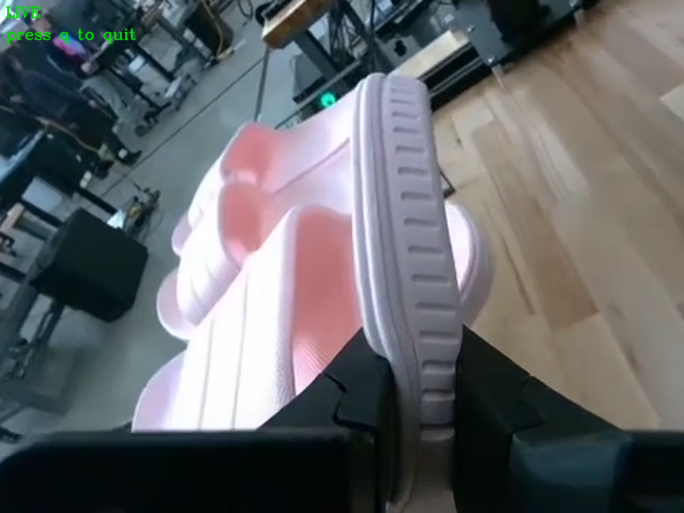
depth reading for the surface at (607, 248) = 35.4 cm
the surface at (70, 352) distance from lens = 341.9 cm
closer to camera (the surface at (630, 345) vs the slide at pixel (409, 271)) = the slide at pixel (409, 271)
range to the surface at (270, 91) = 387.0 cm
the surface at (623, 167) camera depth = 38.4 cm
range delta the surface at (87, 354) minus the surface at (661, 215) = 286.5 cm
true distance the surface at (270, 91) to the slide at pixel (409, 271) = 406.2 cm
